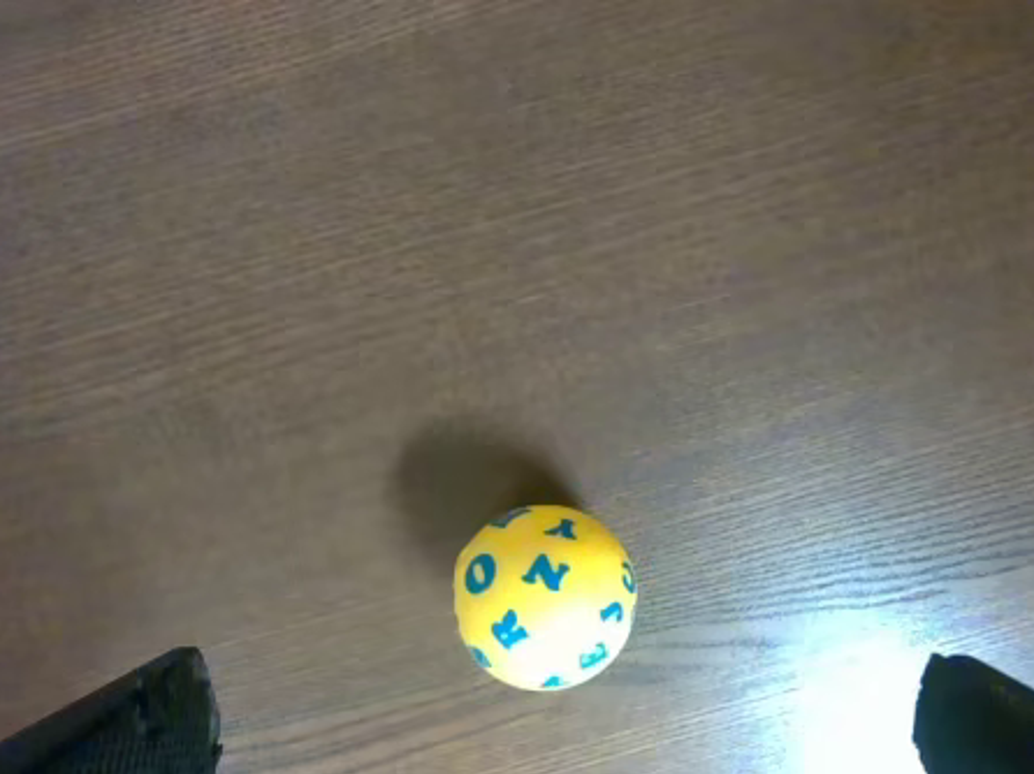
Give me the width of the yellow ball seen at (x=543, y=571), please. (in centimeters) 6.1 cm
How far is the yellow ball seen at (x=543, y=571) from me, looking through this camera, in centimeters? 24.8 cm
